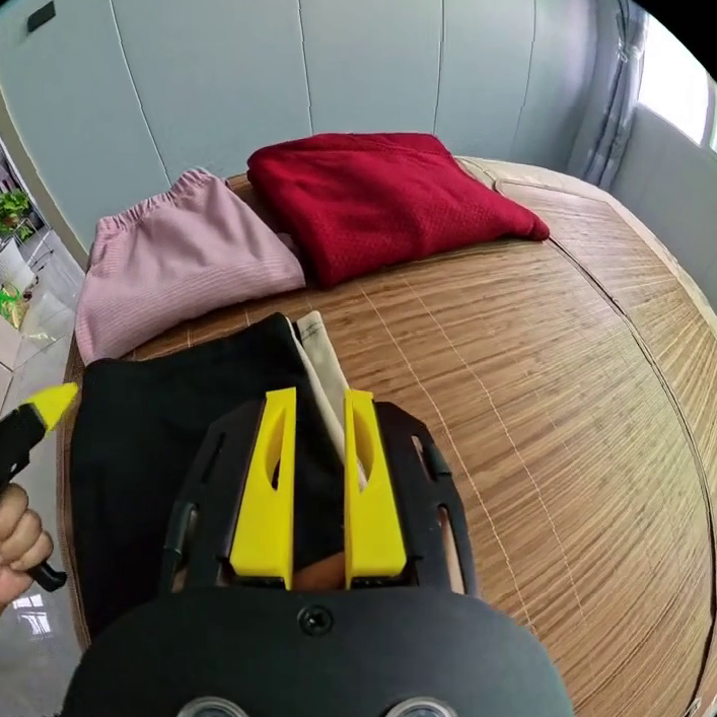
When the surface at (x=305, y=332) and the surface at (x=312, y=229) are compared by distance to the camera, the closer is the surface at (x=305, y=332).
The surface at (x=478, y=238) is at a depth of 0.368 m.
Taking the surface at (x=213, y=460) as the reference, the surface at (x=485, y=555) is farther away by 0.096 m.
